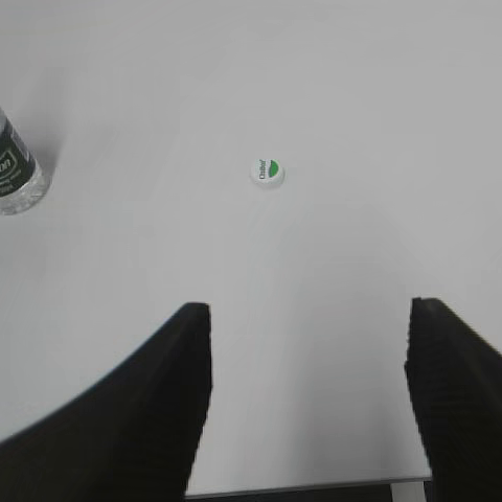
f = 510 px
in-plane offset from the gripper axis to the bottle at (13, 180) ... Left 24.1 cm and down 6.5 cm.
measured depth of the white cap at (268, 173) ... 47.1 cm.
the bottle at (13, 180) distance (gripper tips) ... 40.1 cm.
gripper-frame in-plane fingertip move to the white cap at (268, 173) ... Left 3.3 cm and down 7.2 cm.
